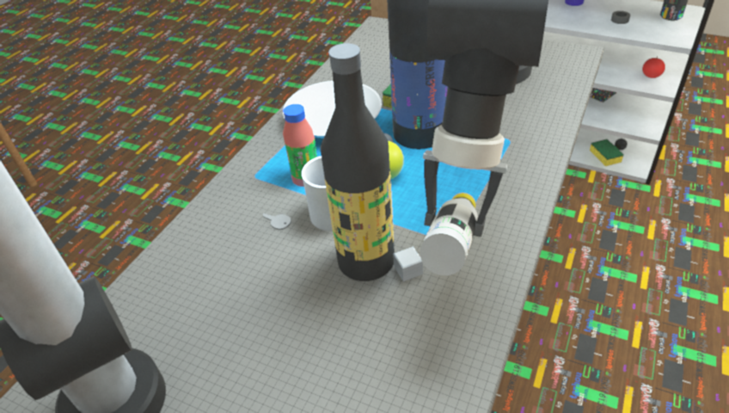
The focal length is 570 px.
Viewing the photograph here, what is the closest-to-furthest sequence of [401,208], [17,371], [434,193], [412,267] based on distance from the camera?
[17,371]
[434,193]
[412,267]
[401,208]

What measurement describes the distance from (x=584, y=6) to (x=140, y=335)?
1.71m

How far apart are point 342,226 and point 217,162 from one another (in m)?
1.63

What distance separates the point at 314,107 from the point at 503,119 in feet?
1.08

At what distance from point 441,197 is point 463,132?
0.28 metres

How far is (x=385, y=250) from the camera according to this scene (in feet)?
2.32

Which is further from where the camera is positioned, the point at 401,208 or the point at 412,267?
the point at 401,208

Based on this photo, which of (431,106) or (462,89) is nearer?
(462,89)

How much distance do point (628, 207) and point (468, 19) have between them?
1.56 meters

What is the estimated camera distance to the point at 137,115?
2.48m

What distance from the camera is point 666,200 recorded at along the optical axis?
186.8 cm

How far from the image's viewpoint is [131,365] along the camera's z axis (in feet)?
2.04

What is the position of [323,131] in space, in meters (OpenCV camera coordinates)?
(-0.069, -0.128, 0.971)

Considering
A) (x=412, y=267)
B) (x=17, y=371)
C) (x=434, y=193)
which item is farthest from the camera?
(x=412, y=267)

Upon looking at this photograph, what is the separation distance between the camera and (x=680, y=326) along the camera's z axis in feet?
4.99

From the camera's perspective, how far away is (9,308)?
464 mm

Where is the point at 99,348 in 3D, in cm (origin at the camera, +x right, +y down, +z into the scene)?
(-24.0, 12.9, 51.7)

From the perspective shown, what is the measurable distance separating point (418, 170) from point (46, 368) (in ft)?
1.84

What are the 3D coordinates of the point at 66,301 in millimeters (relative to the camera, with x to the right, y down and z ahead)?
(-256, 82, 491)

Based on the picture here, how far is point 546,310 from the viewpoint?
1.59 m

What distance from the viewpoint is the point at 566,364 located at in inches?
57.62

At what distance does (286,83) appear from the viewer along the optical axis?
2.59 m

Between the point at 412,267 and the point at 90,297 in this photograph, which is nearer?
the point at 90,297
